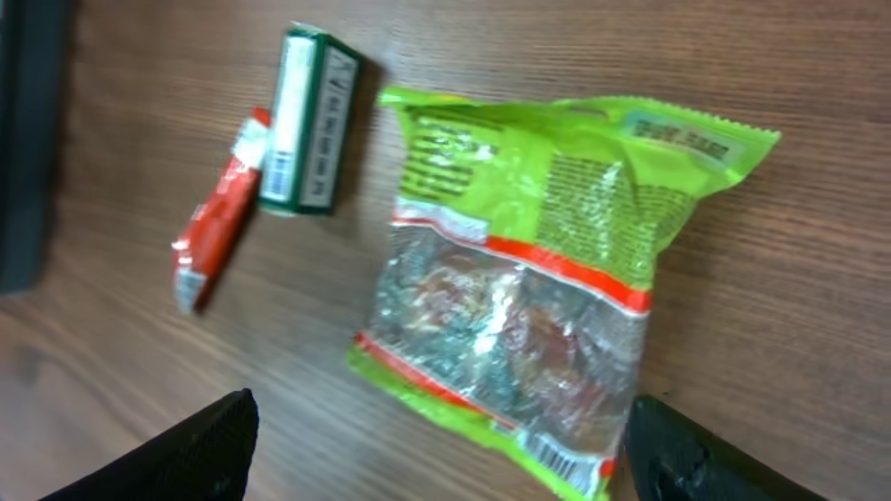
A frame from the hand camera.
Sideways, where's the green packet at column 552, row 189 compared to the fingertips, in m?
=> right: 0.04
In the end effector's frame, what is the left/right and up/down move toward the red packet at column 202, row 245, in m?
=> left: 0.16 and down: 0.05
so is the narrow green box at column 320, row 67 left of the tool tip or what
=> Yes.
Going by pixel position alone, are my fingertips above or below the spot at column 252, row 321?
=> Below.
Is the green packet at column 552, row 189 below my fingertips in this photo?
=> No.
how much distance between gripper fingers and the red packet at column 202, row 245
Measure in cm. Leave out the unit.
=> 25
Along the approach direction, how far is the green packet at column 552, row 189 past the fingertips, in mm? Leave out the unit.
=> 92
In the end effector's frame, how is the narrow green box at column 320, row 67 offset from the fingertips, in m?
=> left: 0.06, up: 0.06 and forward: 0.17
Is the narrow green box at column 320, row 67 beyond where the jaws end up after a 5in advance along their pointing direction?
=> Yes.
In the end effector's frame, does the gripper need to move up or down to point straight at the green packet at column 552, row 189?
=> up
